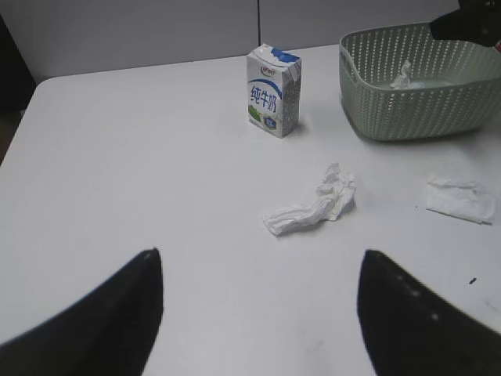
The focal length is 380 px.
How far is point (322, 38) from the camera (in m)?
0.71
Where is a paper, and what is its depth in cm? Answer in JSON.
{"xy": [337, 188], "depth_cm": 43.4}
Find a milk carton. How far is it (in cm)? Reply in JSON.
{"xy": [274, 70], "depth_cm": 45.7}
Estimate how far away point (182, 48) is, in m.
0.67
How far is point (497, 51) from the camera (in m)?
0.52
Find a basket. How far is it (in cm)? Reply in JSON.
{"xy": [458, 74], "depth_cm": 59.5}
